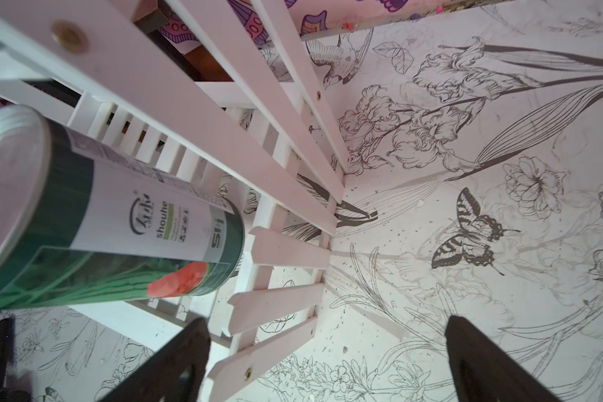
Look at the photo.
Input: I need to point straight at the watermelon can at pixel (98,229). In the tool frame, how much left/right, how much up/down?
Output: 9.2 centimeters left, 3.2 centimeters up
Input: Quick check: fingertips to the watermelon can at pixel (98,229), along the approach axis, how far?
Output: approximately 1.8 centimeters
